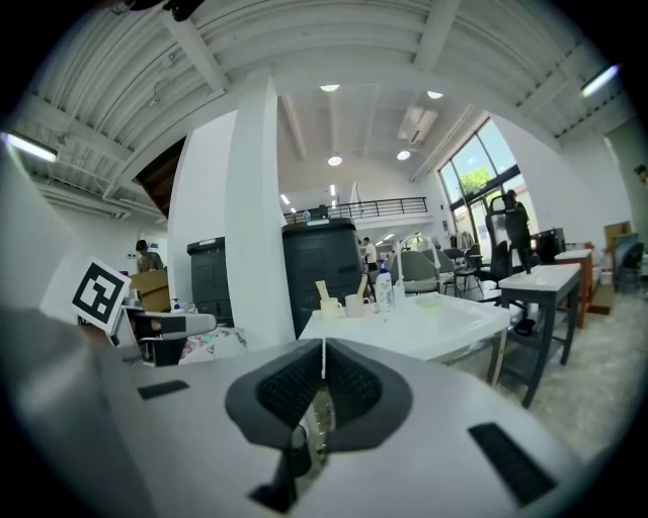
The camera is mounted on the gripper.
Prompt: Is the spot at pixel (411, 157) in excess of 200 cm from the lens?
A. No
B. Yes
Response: B. Yes

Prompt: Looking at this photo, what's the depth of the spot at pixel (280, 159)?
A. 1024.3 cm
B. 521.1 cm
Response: B. 521.1 cm

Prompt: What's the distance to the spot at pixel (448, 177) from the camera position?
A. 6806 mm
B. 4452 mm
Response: B. 4452 mm

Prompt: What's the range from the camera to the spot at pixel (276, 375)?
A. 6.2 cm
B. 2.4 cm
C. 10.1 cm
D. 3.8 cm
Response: A. 6.2 cm

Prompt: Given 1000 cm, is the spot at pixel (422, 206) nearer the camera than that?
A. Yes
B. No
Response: A. Yes

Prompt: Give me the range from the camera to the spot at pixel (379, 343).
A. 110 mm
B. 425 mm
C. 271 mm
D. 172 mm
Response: B. 425 mm

